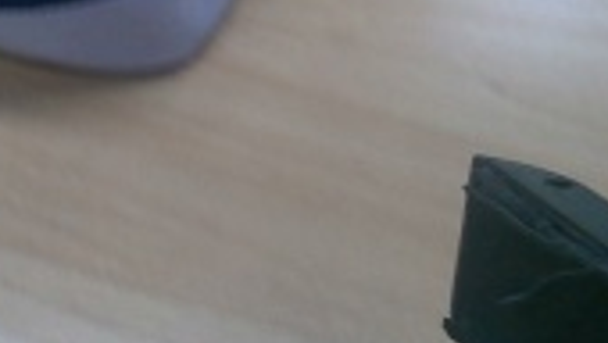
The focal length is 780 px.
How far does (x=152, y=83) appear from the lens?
23.2cm

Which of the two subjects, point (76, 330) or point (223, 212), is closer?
point (76, 330)

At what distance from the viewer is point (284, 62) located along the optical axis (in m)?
0.243

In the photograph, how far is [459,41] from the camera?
25.4 centimetres

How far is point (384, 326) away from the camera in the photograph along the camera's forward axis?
0.628ft

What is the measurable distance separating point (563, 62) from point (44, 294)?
6.54 inches

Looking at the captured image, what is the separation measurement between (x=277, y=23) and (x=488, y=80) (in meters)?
0.066

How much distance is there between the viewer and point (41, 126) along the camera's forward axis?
0.717 ft

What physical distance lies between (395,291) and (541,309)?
0.357 feet

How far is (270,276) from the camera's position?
0.196 meters

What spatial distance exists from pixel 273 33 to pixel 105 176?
0.076 m

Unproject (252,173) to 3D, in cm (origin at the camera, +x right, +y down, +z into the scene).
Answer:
(-1.5, 0.1, 21.6)

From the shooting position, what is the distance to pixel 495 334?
0.321 feet

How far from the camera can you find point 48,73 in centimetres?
23.2

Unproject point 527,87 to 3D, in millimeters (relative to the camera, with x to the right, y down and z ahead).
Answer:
(63, -24, 244)

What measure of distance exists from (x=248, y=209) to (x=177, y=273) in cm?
2.7

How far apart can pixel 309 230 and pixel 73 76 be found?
0.088 m

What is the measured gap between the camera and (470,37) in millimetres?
256

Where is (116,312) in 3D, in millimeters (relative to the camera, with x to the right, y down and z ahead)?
(-46, 35, 185)
